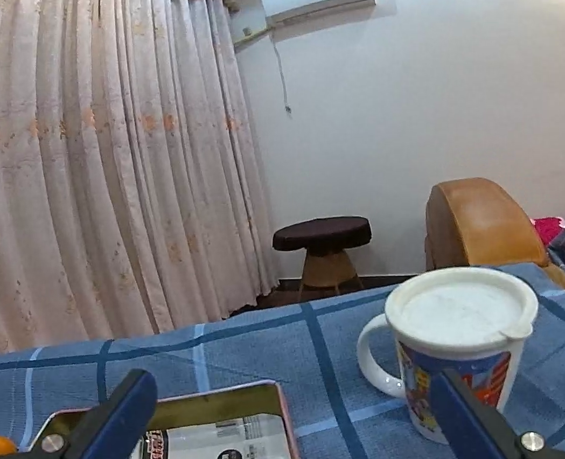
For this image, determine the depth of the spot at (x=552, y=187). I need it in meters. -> 1.749 m or so.
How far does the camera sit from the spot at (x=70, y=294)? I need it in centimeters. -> It's roughly 108.4 cm from the lens.
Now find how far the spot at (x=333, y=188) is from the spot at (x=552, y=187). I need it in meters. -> I get 1.674 m.
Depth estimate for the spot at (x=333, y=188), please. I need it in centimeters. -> Somewhere near 246.6 cm.
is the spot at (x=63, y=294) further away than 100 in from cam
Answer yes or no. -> No
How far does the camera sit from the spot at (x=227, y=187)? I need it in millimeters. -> 2165 mm or so.
